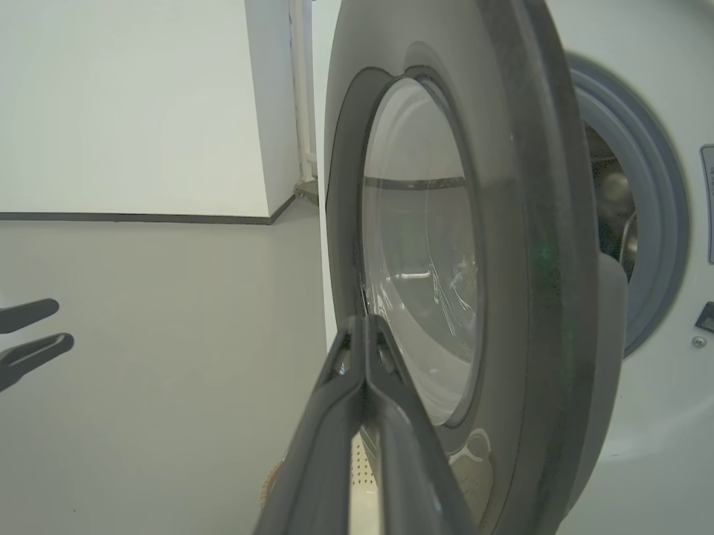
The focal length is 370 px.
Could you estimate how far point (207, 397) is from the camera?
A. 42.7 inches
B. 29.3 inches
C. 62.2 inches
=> B.
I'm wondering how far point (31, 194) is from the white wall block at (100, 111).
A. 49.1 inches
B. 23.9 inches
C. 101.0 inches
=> B.
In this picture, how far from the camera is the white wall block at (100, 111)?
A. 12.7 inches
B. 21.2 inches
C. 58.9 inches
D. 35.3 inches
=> C.
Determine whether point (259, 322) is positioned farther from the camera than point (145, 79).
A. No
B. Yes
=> A.
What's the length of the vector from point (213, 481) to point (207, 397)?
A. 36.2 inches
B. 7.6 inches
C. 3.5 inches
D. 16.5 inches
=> B.
